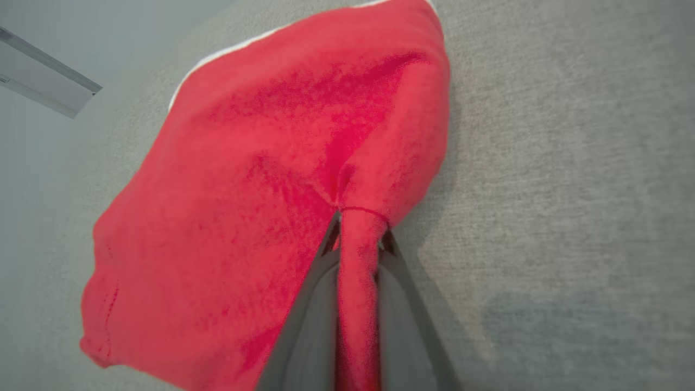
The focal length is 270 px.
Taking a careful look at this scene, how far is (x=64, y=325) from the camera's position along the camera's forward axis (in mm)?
201

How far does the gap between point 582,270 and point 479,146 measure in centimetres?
5.4

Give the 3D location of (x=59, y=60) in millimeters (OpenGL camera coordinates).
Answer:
(-749, 350, -643)

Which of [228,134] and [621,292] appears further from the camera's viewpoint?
[228,134]

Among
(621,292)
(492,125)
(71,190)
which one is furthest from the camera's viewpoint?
(71,190)

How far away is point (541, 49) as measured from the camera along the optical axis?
107mm

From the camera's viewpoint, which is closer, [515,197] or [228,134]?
[515,197]

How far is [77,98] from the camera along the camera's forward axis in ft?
2.23

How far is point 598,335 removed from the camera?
0.07m

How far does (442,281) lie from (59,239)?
1.203 ft

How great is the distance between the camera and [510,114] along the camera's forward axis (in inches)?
4.10

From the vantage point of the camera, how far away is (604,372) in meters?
0.07

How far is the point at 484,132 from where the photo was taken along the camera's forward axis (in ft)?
0.35

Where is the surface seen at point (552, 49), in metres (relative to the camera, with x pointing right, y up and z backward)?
(0.085, 0.059, -0.105)

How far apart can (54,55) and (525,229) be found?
3.403 ft

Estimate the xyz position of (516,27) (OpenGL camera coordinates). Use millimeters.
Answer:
(76, 75, -116)

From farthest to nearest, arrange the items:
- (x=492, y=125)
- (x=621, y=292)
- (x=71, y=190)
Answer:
(x=71, y=190), (x=492, y=125), (x=621, y=292)

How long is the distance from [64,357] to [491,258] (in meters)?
0.30

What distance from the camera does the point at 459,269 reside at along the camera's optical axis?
0.09 m

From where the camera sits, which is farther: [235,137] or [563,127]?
[235,137]

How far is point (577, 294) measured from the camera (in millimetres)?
78

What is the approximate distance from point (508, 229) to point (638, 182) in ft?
0.14

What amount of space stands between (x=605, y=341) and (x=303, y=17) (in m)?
0.23
